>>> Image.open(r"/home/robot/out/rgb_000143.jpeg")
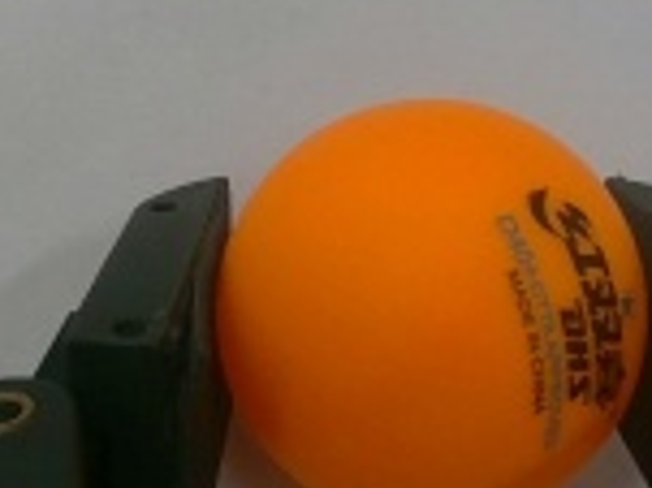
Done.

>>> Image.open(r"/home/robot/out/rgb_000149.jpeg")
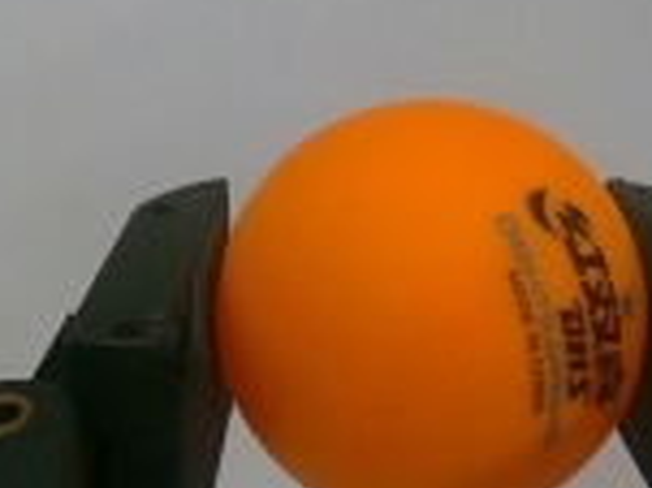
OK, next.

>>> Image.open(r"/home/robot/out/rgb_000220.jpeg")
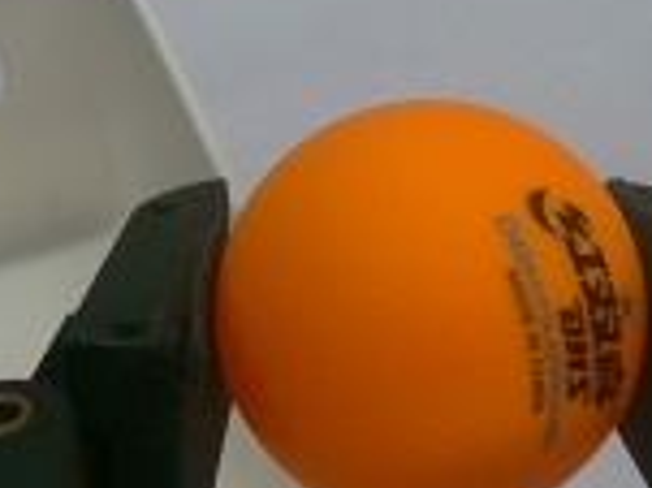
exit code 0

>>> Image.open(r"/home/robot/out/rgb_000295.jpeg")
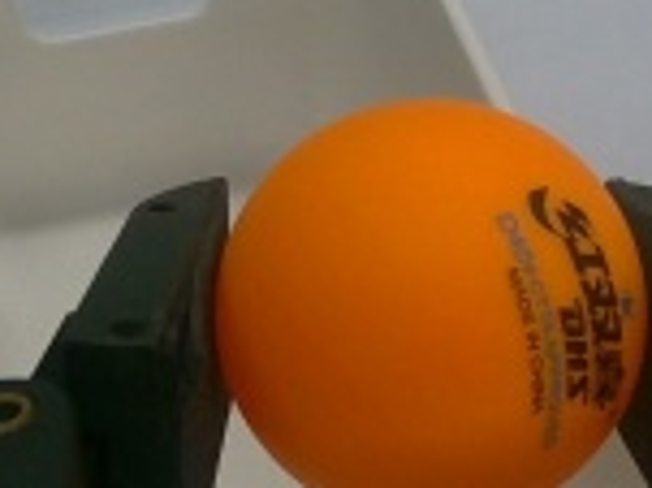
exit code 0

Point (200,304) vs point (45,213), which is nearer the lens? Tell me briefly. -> Point (200,304), I think.
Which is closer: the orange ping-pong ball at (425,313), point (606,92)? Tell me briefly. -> The orange ping-pong ball at (425,313) is the nearer one.
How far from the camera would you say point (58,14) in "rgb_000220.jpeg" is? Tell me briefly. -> 0.212m, roughly.
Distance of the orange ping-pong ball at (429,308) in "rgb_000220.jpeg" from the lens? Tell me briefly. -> 0.080m from the camera.
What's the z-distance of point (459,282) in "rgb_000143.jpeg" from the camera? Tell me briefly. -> Close to 0.066m.
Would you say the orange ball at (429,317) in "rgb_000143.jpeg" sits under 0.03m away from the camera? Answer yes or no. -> no
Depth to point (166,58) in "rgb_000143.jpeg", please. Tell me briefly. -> 0.133m or so.
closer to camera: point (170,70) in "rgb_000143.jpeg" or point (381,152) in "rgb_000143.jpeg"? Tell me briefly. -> Closer: point (381,152) in "rgb_000143.jpeg"
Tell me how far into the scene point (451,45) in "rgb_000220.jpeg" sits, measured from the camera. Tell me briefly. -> Looks like 0.331m.
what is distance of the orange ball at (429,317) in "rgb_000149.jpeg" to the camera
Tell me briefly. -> Roughly 0.080m.
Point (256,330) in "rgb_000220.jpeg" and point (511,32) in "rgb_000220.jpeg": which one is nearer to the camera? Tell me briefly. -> Point (256,330) in "rgb_000220.jpeg" is in front.
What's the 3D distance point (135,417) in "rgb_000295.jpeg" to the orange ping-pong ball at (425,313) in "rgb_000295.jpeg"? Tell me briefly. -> Around 0.026m, point to point.
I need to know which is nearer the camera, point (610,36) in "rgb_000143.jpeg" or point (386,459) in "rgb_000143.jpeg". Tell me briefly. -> point (386,459) in "rgb_000143.jpeg"
